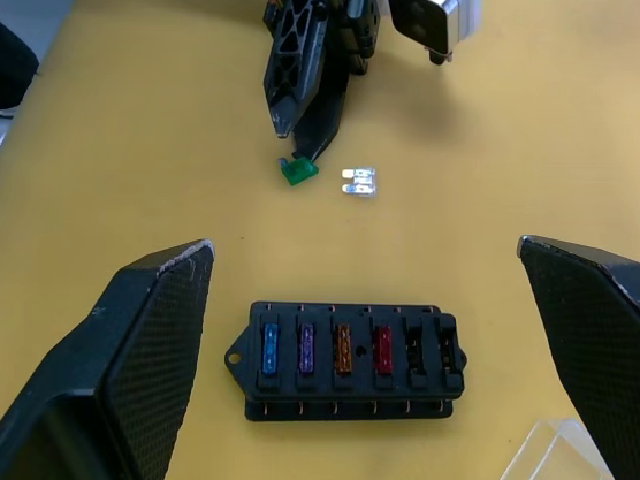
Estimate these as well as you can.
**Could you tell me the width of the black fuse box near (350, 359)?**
The width across the black fuse box near (350, 359) works out to 4.8 cm.

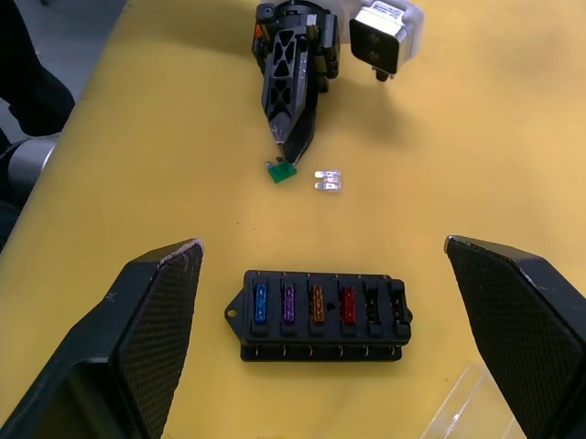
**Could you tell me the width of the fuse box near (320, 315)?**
The width across the fuse box near (320, 315) works out to 4.7 cm.

